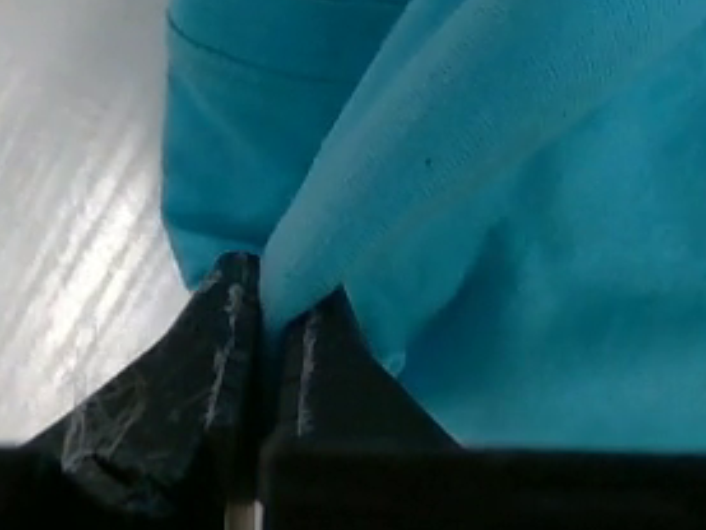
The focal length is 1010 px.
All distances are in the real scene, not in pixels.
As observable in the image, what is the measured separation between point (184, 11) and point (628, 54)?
9.2 centimetres

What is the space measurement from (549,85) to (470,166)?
1.4 cm

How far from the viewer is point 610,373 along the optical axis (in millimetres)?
198

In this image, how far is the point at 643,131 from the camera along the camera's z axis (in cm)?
18.7

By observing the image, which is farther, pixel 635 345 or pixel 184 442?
pixel 635 345

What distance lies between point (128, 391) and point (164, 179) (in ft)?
0.373

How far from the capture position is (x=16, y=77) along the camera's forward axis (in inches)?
7.64

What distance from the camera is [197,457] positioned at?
7.8 cm

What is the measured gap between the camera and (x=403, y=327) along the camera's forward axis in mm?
185

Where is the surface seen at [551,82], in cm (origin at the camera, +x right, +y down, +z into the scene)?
(2.5, -2.3, 12.6)

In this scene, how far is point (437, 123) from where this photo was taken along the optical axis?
0.127 meters

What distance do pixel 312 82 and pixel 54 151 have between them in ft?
0.180

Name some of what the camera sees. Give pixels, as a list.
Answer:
- t-shirt (704, 42)

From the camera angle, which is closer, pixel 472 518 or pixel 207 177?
pixel 472 518

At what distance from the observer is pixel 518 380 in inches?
7.66

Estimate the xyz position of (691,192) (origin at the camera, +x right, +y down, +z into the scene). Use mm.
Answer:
(65, -14, 192)

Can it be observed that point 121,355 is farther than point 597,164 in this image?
Yes

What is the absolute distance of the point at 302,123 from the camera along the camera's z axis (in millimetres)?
193
